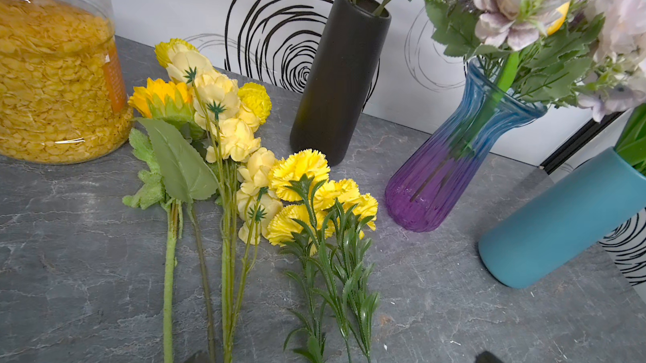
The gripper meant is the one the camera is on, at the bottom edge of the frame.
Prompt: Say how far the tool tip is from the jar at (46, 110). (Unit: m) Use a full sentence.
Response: Measured from the fingertips, the jar at (46, 110) is 0.345 meters away.

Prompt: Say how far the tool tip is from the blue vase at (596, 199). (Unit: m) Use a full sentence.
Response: Measured from the fingertips, the blue vase at (596, 199) is 0.383 meters away.

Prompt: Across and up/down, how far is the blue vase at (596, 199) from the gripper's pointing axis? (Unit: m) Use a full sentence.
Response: The in-plane displacement from the gripper axis to the blue vase at (596, 199) amounts to 0.303 meters to the right and 0.049 meters down.

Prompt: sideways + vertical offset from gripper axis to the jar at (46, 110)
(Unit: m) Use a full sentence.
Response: The alignment correction needed for the jar at (46, 110) in the gripper's own frame is 0.277 meters to the left and 0.051 meters up.

